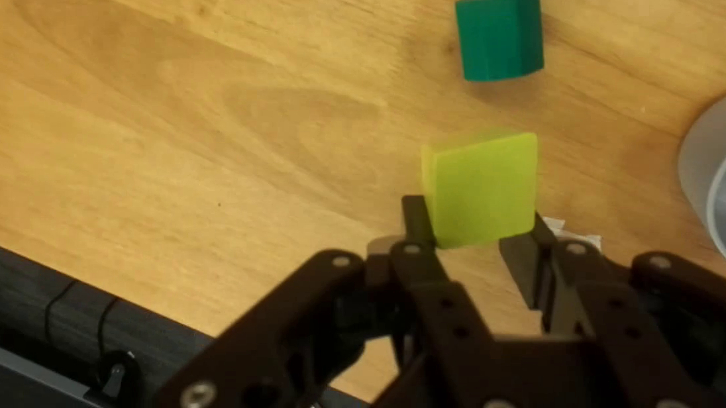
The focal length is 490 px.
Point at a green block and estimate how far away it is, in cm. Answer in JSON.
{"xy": [501, 33], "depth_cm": 21.7}
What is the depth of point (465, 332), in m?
0.088
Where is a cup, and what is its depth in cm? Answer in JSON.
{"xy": [711, 153], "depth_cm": 21.3}
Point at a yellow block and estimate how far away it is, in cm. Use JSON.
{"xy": [485, 189], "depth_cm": 14.4}
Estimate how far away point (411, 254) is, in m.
0.124
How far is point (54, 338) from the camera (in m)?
1.541
